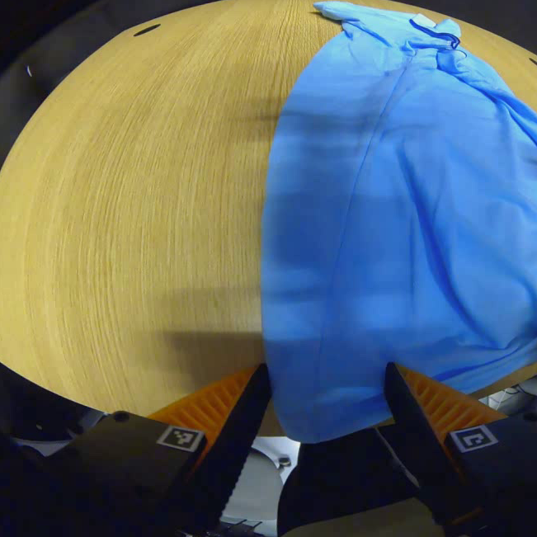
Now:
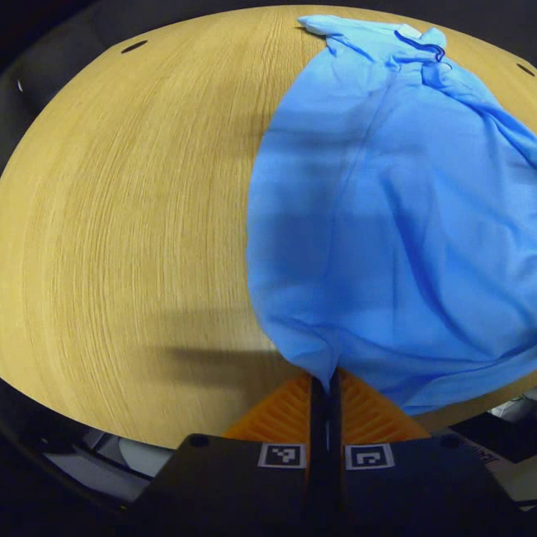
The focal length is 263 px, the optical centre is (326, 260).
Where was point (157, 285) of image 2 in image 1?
[167, 250]
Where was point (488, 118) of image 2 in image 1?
[501, 104]
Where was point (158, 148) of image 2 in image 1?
[174, 118]
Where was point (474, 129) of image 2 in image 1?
[487, 113]
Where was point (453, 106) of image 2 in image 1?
[467, 91]
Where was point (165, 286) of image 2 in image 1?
[175, 250]
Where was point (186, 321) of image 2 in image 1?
[194, 286]
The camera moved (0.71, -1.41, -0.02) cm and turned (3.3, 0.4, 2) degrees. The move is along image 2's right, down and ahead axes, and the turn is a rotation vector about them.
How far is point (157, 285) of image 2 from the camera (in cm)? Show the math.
Match in image 1: (167, 250)
Lens distortion: too large to triangulate
Depth: about 14.5 cm
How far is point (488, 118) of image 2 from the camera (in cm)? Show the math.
Match in image 1: (501, 104)
Lens distortion: too large to triangulate
Depth: about 20.1 cm
